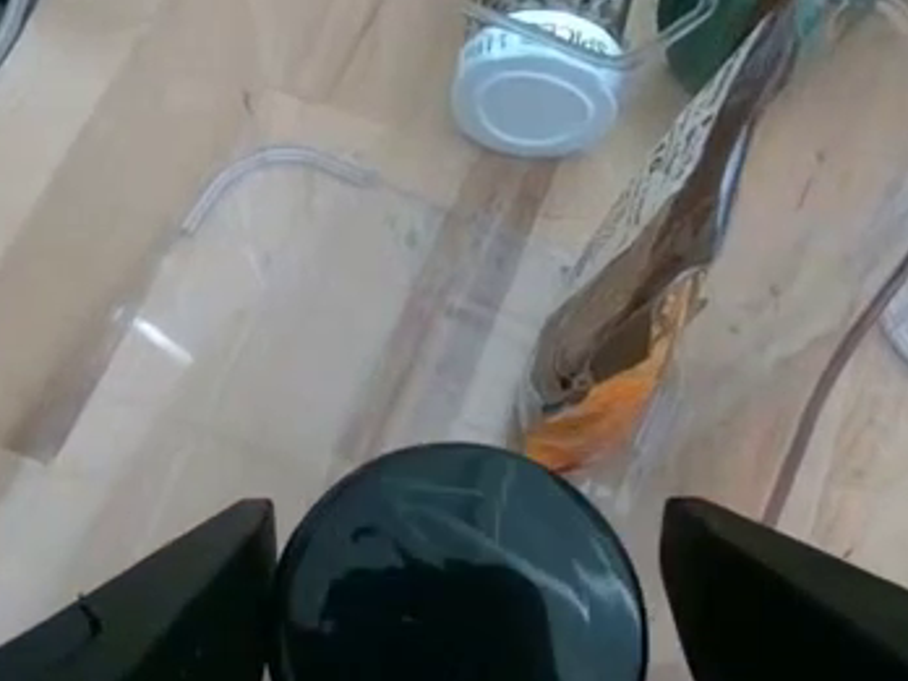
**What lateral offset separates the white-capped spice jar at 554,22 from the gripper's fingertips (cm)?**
right: 3.2 centimeters

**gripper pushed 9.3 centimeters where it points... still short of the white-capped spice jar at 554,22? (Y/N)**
Y

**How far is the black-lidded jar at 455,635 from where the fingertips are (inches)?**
0.9 inches

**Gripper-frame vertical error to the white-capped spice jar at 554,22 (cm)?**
up: 6.7 centimeters

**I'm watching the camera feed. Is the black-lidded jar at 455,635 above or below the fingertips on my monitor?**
below

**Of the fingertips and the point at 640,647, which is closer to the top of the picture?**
the fingertips

